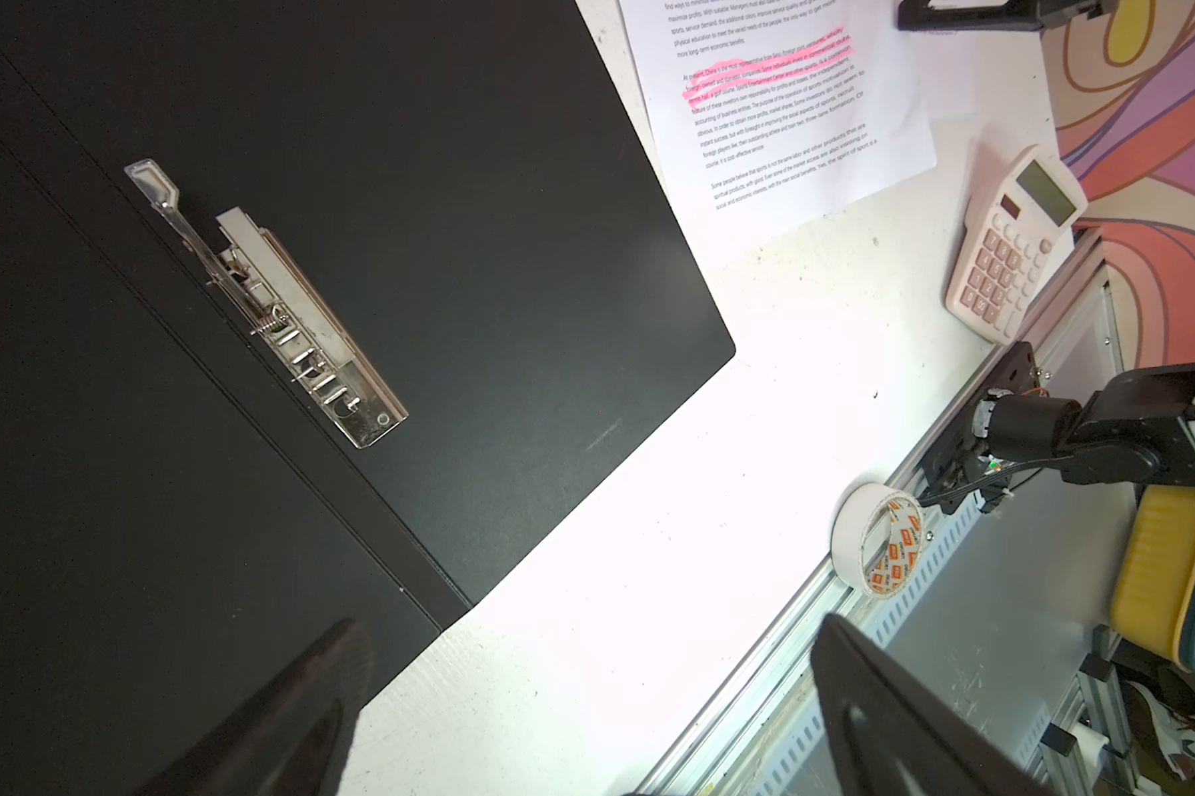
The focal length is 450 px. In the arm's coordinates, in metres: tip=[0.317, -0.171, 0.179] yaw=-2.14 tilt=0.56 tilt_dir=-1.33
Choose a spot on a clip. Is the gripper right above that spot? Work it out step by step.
Clip: at (301, 305)
Going straight down, the gripper lands at: (456, 474)
Offset right in the image ~ -0.066 m
Offset up in the image ~ 0.080 m
Image right, in the arm's axes = (cos(yaw), sin(yaw)) = (cos(-2.14), sin(-2.14)) = (-0.539, -0.842)
Image up, in the arm's axes = (-sin(yaw), cos(yaw)) = (0.842, -0.539)
Move = offset right * image right + offset up * image up = -0.066 * (-0.539, -0.842) + 0.080 * (0.842, -0.539) = (0.103, 0.012) m
New position = tip + move = (0.317, -0.171) + (0.103, 0.012) = (0.420, -0.159) m
Length of the move = sqrt(0.103**2 + 0.012**2) = 0.104 m
Lined up (within 0.02 m)? 0.104 >= 0.02, so no
